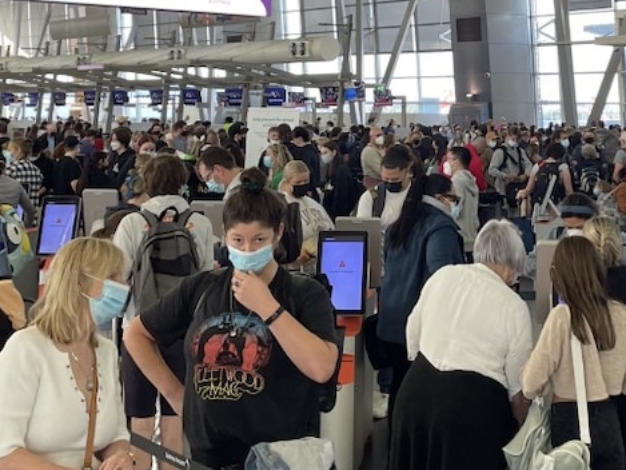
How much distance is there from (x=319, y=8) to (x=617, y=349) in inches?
1261

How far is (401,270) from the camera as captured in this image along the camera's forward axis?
6.00 metres

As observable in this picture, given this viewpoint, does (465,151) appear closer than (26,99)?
Yes

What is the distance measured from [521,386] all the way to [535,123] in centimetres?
2718

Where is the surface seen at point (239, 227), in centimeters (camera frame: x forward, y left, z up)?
(334, 21, 2)

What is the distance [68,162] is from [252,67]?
6.02 metres

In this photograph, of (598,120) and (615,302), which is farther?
(598,120)

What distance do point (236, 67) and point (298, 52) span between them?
1.96 m

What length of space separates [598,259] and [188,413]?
5.38ft

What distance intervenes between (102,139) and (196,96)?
810cm

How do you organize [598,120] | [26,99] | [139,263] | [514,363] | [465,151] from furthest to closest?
[26,99] → [598,120] → [465,151] → [139,263] → [514,363]

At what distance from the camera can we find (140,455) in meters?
3.49

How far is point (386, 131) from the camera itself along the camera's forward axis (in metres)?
18.5

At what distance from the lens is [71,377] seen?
9.63 feet

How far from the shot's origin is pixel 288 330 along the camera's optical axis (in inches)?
126

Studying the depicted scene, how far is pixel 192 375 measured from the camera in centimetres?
334

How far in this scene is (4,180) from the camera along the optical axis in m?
9.53

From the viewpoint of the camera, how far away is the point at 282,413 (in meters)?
3.29

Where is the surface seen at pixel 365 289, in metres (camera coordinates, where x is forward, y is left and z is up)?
(6.59, -0.29, -0.31)

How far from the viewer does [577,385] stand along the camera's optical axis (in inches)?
158

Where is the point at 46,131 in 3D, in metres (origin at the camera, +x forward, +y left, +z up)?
(20.03, 4.65, 1.81)

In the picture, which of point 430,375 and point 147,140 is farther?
point 147,140

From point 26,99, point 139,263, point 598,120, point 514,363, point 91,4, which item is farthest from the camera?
point 26,99
